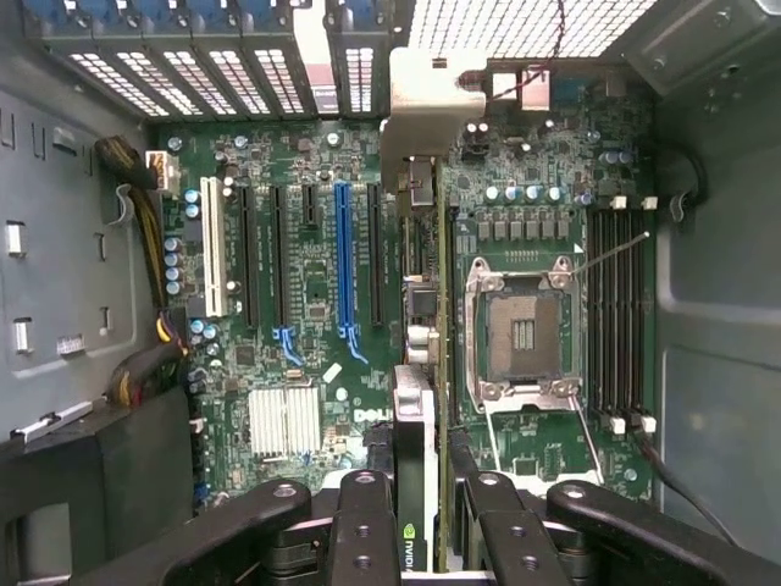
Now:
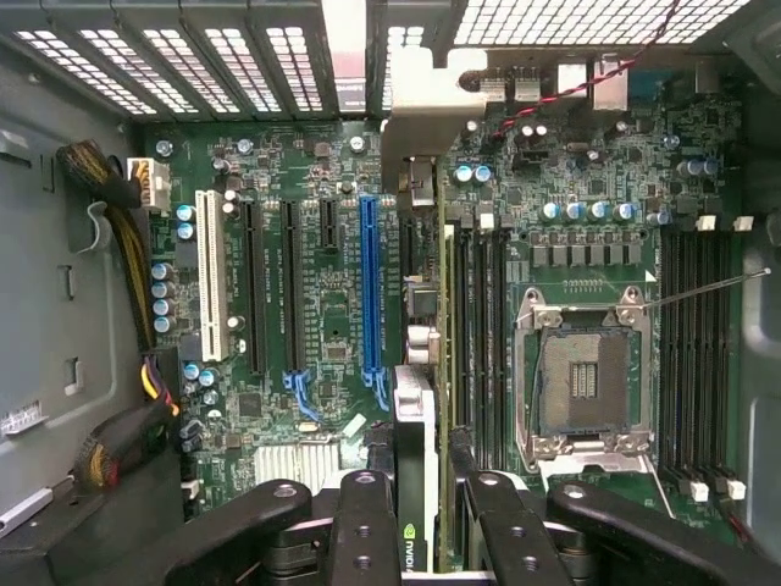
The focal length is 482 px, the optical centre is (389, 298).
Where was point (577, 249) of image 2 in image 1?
[516, 225]
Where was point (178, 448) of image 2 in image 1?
[186, 389]
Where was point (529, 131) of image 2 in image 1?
[473, 128]
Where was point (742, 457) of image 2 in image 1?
[657, 398]
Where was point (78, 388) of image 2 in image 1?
[109, 331]
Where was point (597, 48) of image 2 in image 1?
[522, 60]
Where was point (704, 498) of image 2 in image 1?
[622, 431]
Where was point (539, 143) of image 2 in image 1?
[484, 138]
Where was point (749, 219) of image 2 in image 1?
[654, 199]
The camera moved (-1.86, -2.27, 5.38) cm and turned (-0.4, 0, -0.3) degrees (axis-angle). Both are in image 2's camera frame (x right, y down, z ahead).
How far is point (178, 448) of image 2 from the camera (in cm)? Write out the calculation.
Same point in image 1: (186, 389)
Lens distortion: small
With the camera's turn undone = (186, 389) rotated by (0.4, 0, 0.3) degrees = (186, 384)
Disparity in y = 384 - 448 = -64 px
Pixels from centre = 384 - 298 = 86 px
Depth = (focal length * move down - pixels from centre * move ahead) / disparity = (482 * (-2.27) - 86 * 5.38) / (-64) = (-1094.14 - 462.68) / (-64) = -1556.82 / (-64) = 24.3 cm
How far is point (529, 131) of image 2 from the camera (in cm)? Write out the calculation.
Same point in image 1: (473, 128)
Lens distortion: small
With the camera's turn undone = (473, 128) rotated by (0.4, 0, 0.3) degrees = (474, 125)
Disparity in x = 474 - 529 = -55 px
Pixels from centre = 474 - 389 = 85 px
Depth = (focal length * move right - pixels from centre * move ahead) / disparity = (482 * (-1.86) - 85 * 5.38) / (-55) = (-896.52 - 457.3) / (-55) = -1353.82 / (-55) = 24.6 cm
